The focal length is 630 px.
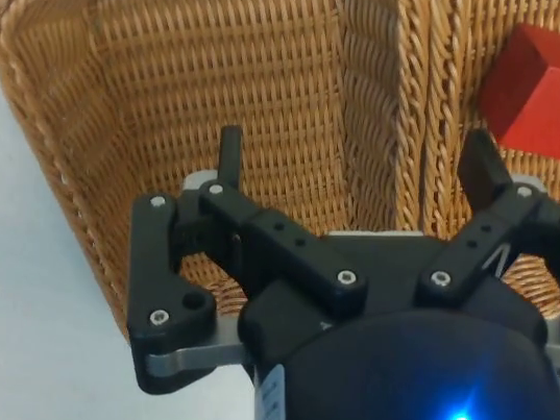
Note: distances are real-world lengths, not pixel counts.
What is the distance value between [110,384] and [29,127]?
338mm

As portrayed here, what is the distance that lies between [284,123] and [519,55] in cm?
13.5

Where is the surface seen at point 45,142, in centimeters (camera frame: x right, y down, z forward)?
(-11.7, -3.4, 31.9)

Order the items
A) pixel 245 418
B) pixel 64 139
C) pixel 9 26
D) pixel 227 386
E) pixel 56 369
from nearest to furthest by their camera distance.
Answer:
pixel 9 26
pixel 64 139
pixel 56 369
pixel 227 386
pixel 245 418

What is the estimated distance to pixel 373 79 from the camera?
0.34 metres

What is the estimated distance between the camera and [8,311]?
0.50 meters

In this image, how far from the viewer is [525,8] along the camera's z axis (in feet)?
1.13

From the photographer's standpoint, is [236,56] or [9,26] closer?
[9,26]

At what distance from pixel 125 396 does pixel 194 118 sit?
1.089 feet

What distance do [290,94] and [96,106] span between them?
0.11 metres

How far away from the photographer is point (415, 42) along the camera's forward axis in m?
0.30

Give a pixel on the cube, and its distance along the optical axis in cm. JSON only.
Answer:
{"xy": [544, 93], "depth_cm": 32.3}

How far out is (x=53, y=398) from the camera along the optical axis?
0.59 meters

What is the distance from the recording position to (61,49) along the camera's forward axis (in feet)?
1.04

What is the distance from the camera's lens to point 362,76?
349 mm

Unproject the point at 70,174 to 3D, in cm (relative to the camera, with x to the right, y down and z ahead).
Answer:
(-11.1, -1.9, 33.6)

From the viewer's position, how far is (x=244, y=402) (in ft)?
2.03

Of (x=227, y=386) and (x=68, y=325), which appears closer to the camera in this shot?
(x=68, y=325)
